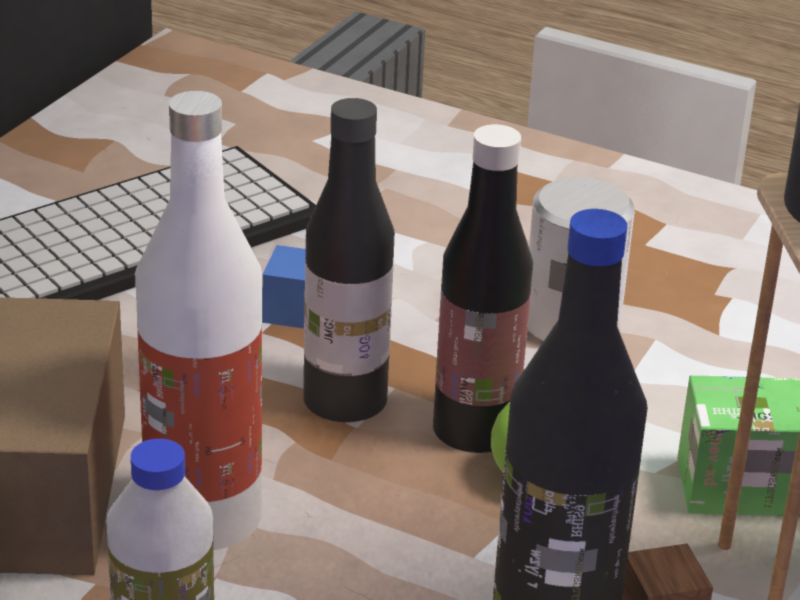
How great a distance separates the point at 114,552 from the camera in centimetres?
110.1

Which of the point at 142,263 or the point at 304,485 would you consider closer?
the point at 142,263

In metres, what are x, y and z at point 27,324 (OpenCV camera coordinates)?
(-0.244, 0.016, 1.278)

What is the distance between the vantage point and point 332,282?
4.272ft

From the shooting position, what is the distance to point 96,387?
48.12 inches

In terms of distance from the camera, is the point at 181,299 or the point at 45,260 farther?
the point at 45,260

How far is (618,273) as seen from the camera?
3.358 feet

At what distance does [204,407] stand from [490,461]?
24.0 cm

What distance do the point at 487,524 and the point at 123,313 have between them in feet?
1.16

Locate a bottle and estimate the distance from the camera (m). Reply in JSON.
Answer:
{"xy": [203, 327], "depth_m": 1.150}

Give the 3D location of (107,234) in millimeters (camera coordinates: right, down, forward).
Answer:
(-229, -51, 1528)

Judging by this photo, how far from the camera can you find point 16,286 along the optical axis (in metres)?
1.46

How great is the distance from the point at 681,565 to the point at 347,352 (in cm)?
28.2

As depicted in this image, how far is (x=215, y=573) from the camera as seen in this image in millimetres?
1226

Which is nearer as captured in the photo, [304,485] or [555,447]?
[555,447]

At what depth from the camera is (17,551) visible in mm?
1208

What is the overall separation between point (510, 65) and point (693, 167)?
3.390 ft

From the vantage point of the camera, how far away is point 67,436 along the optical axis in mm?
1179
